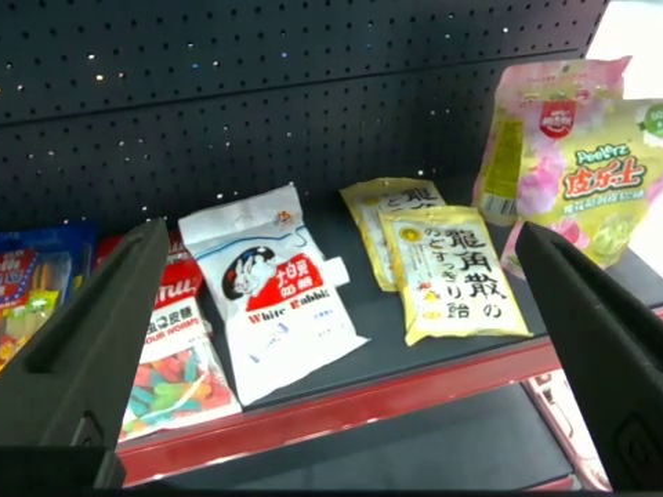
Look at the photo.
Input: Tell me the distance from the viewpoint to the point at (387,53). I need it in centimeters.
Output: 55 centimeters.
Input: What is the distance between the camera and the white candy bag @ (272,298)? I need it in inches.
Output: 18 inches.
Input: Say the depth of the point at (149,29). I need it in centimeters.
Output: 45 centimeters.
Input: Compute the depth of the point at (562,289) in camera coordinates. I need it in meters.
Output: 0.11 meters.
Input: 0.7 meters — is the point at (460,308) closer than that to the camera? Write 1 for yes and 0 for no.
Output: 1
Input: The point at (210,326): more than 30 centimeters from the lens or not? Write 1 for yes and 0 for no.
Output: 1
